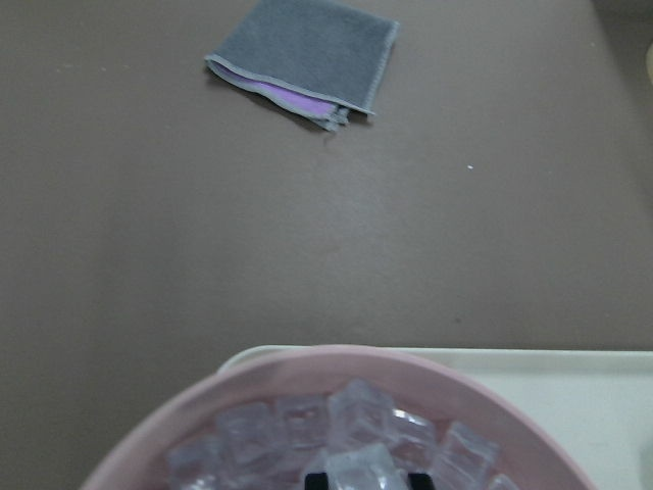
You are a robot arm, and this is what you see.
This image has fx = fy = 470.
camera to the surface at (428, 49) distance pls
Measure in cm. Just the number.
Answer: 41.3
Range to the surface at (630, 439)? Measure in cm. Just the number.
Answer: 26.5
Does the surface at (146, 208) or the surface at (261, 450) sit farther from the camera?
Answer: surface at (146, 208)
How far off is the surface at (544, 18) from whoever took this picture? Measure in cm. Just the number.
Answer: 44.9
